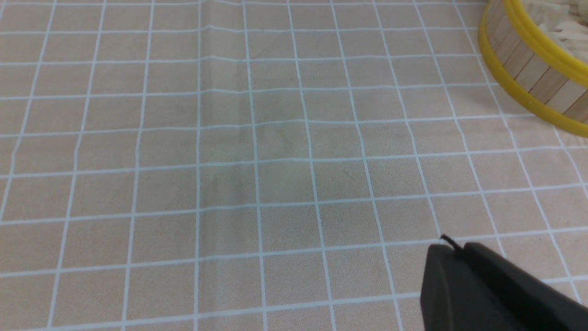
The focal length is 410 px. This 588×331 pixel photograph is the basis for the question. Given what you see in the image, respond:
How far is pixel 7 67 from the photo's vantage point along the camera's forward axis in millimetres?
370

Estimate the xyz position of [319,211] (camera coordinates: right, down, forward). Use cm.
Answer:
(1.8, 3.2, 32.4)

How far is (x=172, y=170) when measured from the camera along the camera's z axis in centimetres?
33.2

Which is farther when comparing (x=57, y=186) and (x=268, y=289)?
(x=57, y=186)

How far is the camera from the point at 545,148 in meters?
0.371

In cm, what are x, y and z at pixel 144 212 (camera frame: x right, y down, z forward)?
(-11.4, 3.1, 31.3)

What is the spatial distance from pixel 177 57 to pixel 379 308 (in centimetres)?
28.3

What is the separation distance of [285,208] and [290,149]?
5.4 cm

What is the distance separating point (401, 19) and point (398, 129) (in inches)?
5.71

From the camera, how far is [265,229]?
12.34 inches

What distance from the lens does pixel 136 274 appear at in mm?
291

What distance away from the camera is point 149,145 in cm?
34.2

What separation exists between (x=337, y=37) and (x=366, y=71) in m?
0.050

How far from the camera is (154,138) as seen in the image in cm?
34.6

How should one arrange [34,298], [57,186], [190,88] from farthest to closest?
[190,88] > [57,186] > [34,298]

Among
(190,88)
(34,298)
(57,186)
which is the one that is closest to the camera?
(34,298)

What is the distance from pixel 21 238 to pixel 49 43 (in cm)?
19.3

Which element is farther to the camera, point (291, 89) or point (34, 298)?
point (291, 89)

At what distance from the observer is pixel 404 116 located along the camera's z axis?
37.7 cm

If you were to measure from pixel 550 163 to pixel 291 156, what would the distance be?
22.7 centimetres

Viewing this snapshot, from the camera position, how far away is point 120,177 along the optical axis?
12.82 inches

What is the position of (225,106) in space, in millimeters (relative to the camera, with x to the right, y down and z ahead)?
(-62, -57, 367)

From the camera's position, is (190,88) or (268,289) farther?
(190,88)
